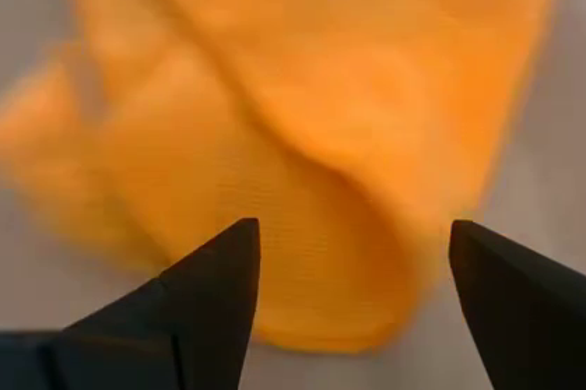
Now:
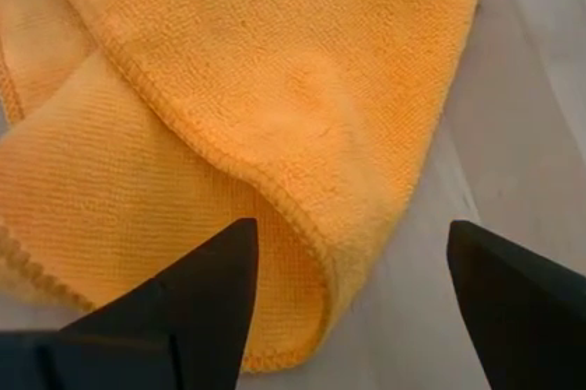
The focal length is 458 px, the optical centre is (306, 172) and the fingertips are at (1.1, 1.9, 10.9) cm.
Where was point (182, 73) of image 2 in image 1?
[269, 68]
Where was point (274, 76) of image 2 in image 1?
[356, 76]
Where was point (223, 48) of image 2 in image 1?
[307, 46]
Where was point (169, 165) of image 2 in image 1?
[260, 152]
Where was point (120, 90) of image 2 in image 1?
[213, 76]
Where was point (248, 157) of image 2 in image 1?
[336, 148]
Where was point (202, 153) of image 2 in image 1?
[291, 141]
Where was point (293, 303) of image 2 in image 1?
[371, 289]
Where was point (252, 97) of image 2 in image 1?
[335, 95]
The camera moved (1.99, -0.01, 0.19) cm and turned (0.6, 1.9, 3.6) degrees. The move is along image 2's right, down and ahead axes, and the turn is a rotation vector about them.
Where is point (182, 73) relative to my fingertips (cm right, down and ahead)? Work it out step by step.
Same point in image 1: (269, 68)
Lens distortion: small
Without the rotation = (269, 68) rotated by (-0.6, -1.9, -3.6) degrees = (247, 76)
Disparity in x = 247 - 182 = 65 px
Pixels from centre = 247 - 306 = -59 px
Depth = (focal length · move right - pixels from centre · move ahead) / disparity = (458 · 1.99 - (-59) · 0.19) / 65 = (911.42 - (-11.21)) / 65 = 922.63 / 65 = 14.2 cm
Right of the camera = (x - centre x) · depth / focal length = (182 - 306) · 14.2 / 458 = -3.8 cm
Down from the camera = (y - centre y) · depth / focal length = (73 - 172) · 14.2 / 458 = -3.1 cm
From the fingertips = (right, down, depth) - fingertips = (-3.8, -3.1, 14.2) - (1.1, 1.9, 10.9) = (-4.9, -5.0, 3.3) cm
Would the fingertips close on that exact spot? no
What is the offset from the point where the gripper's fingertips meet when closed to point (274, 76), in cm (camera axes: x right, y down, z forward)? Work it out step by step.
Same point in image 1: (356, 76)
Lens distortion: small
Without the rotation = (356, 76) rotated by (-0.6, -1.9, -3.6) degrees = (335, 79)
Disparity in x = 335 - 274 = 61 px
Pixels from centre = 335 - 306 = 29 px
Depth = (focal length · move right - pixels from centre · move ahead) / disparity = (458 · 1.99 - 29 · 0.19) / 61 = (911.42 - 5.51) / 61 = 905.91 / 61 = 14.9 cm
Right of the camera = (x - centre x) · depth / focal length = (274 - 306) · 14.9 / 458 = -1.0 cm
Down from the camera = (y - centre y) · depth / focal length = (76 - 172) · 14.9 / 458 = -3.1 cm
From the fingertips = (right, down, depth) - fingertips = (-1.0, -3.1, 14.9) - (1.1, 1.9, 10.9) = (-2.1, -5.0, 4.0) cm
Would the fingertips close on that exact spot? no
